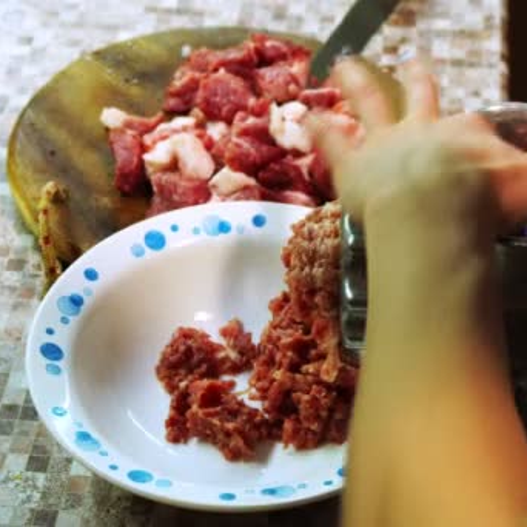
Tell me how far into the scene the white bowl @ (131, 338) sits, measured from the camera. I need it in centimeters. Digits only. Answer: 111.6
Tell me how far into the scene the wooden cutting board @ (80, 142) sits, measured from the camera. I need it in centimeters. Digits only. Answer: 128.0
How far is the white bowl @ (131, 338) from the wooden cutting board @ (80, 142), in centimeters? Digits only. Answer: 22.0
